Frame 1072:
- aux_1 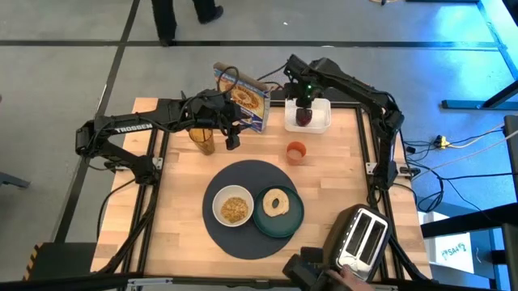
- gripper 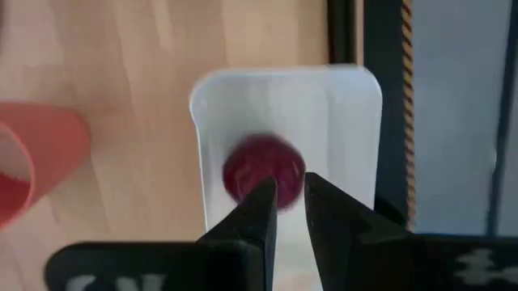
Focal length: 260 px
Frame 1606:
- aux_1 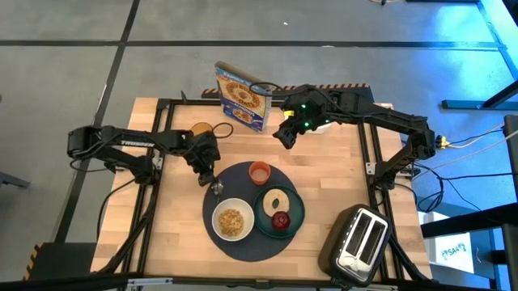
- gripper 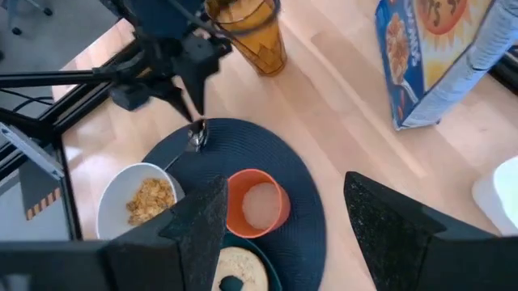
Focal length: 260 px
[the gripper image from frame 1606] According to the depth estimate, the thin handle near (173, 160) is 489 millimetres from the camera.
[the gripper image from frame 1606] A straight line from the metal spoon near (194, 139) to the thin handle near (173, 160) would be 59 millimetres long.
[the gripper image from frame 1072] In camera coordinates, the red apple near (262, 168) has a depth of 190 millimetres.
